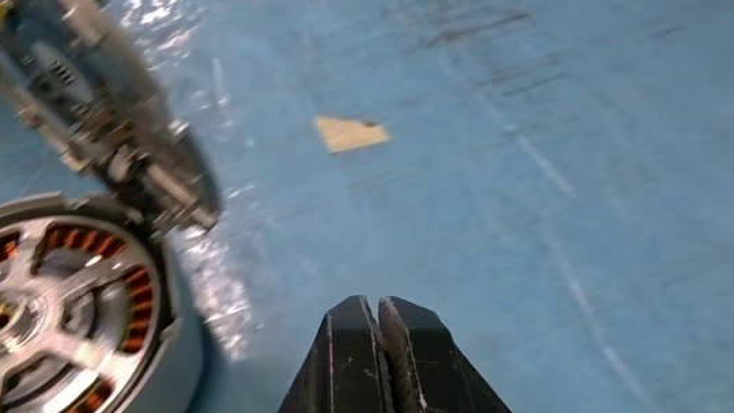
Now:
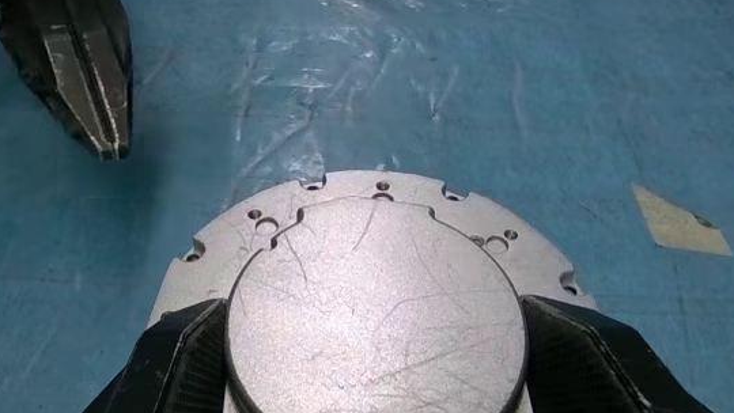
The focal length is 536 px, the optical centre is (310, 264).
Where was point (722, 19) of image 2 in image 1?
out of view
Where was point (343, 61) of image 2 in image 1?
hidden
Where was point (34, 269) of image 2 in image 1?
out of view
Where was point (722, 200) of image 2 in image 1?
[381, 104]
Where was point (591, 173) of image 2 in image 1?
[281, 120]
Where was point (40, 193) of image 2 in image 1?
out of view
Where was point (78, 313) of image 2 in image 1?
out of view
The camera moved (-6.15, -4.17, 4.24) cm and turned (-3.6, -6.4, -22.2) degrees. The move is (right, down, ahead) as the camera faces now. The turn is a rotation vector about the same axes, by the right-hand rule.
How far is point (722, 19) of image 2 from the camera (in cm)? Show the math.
Match in image 1: out of view, so can't triangulate
Estimated depth ~ 26.5 cm
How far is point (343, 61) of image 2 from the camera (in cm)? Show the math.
Match in image 1: hidden, so can't triangulate
Estimated depth ~ 23.0 cm
